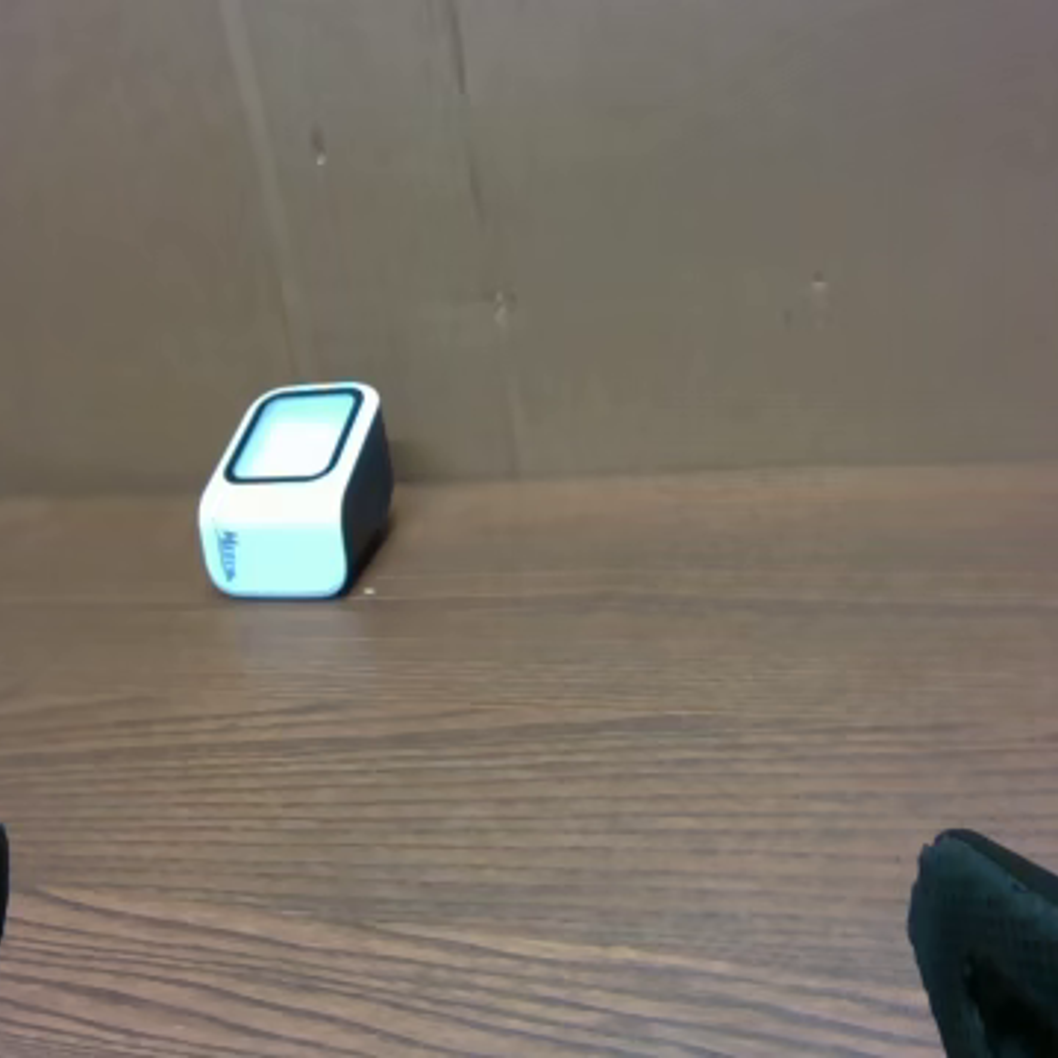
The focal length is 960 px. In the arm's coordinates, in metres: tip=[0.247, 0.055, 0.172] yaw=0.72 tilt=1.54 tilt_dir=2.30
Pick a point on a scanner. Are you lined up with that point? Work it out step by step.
Scanner: pixel (292, 489)
Going straight down, the gripper lands: below the image
Offset right in the image ≈ -0.118 m
Offset up in the image ≈ 0.413 m
Image right, in the arm's axes = (cos(yaw), sin(yaw)) = (cos(0.72), sin(0.72)) = (0.752, 0.659)
Image up, in the arm's axes = (-sin(yaw), cos(yaw)) = (-0.659, 0.752)
Move = offset right × image right + offset up × image up = -0.118 × (0.752, 0.659) + 0.413 × (-0.659, 0.752) = (-0.361, 0.233) m
Target = tip + move = (0.247, 0.055) + (-0.361, 0.233) = (-0.114, 0.288) m
Length of the move = √((-0.361)² + 0.233²) = 0.430 m
Lined up (within 0.02 m)? 0.430 ≥ 0.02, so no
